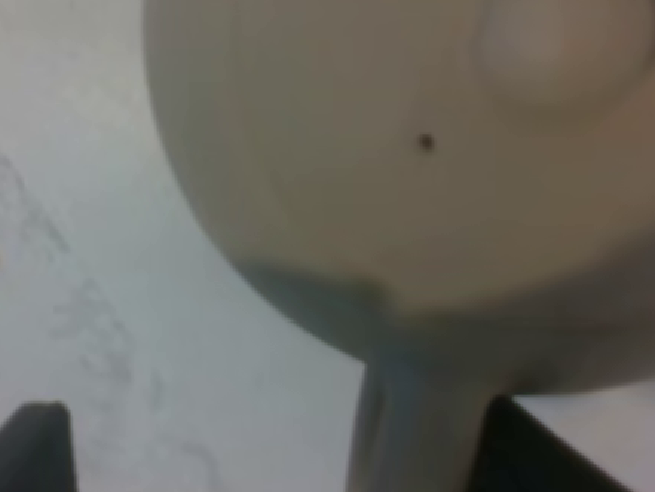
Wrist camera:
From this vantage point, how far off is the handle? (Unit: inches) Round it.

4 inches

